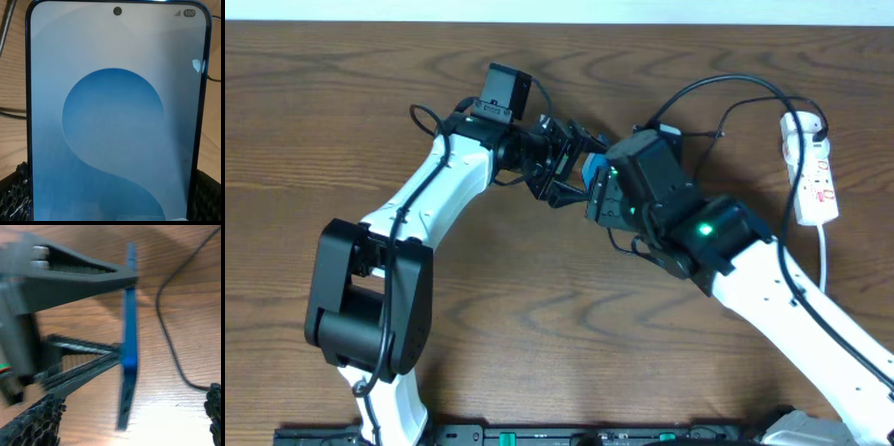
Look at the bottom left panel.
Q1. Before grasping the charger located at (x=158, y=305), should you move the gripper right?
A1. Yes.

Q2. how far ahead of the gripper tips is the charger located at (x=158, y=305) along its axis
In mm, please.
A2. 211 mm from the fingertips.

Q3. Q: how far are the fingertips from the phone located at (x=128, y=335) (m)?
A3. About 0.035 m straight-line.

